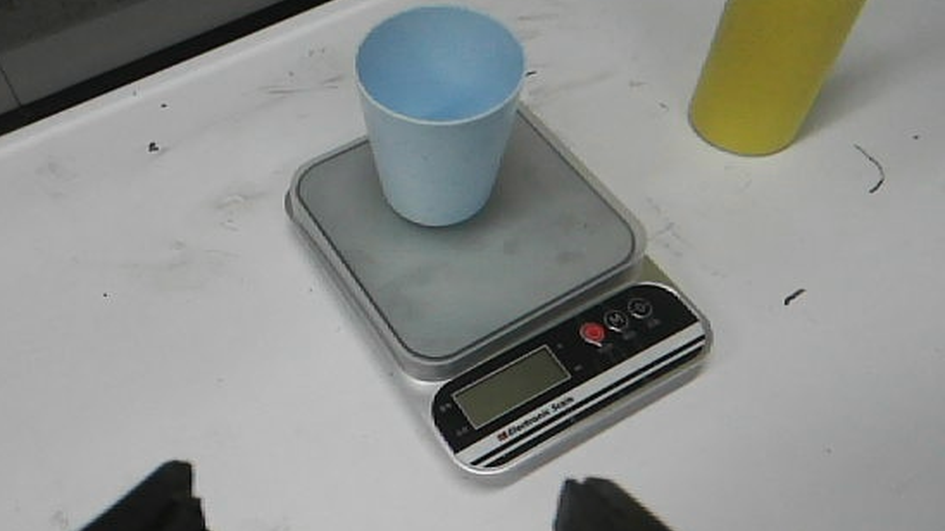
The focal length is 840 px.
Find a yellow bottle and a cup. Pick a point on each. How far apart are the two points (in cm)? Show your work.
Yellow bottle: pixel (790, 12), depth ≈ 41.5 cm
Cup: pixel (437, 68), depth ≈ 40.3 cm
Difference in the image plane ≈ 17.5 cm
Depth difference = 41.5 - 40.3 = 1.2 cm
Straight-line distance = √(difference in the image plane² + depth difference²) = √(17.5² + 1.2²) = 17.5 cm
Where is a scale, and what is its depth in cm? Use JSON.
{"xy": [528, 323], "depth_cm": 40.1}
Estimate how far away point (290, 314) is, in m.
0.446
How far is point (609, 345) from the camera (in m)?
0.405
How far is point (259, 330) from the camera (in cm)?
44.2
